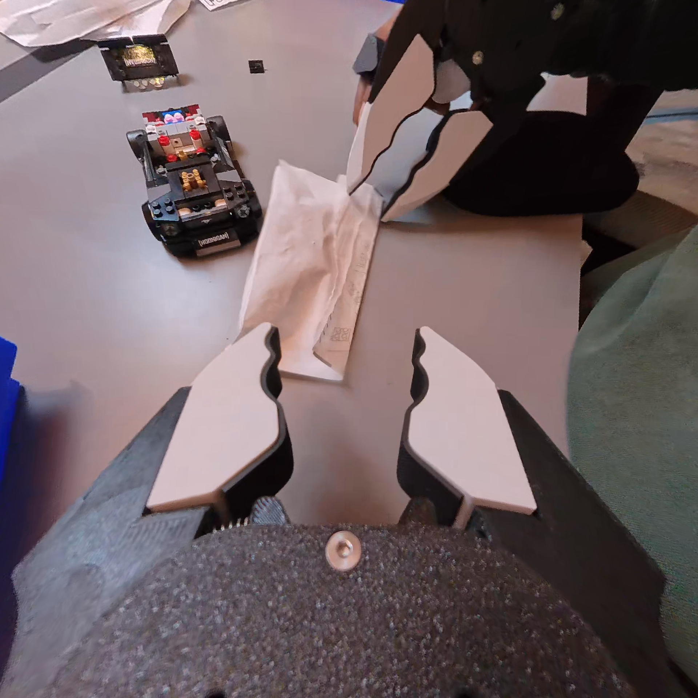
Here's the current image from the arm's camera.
Compare the depth of the paper bag seen at (313, 260) and pixel (459, 217). Which is farther? Use a full sentence. When the paper bag seen at (313, 260) and pixel (459, 217) are compared by camera distance, the farther is pixel (459, 217).
Let me know the depth of the lego car seen at (192, 185). Answer in cm. Use a full sentence. The lego car seen at (192, 185) appears at a camera distance of 21 cm.
Determine whether pixel (215, 89) is located at a distance greater than 20 cm from the camera. Reply YES or NO. YES
Measure how far the lego car seen at (192, 185) and pixel (285, 106) are from each other. Answer in cm. Use a full sentence. The real-world distance between the lego car seen at (192, 185) and pixel (285, 106) is approximately 18 cm.
How far does pixel (285, 106) lie from the point of view of this shot? Answer in cm. Use a full sentence. Looking through the camera, pixel (285, 106) is about 31 cm away.
The paper bag seen at (313, 260) is how far from pixel (195, 270)? Answer in cm. Use a full sentence. The estimated distance from the paper bag seen at (313, 260) to pixel (195, 270) is 9 cm.
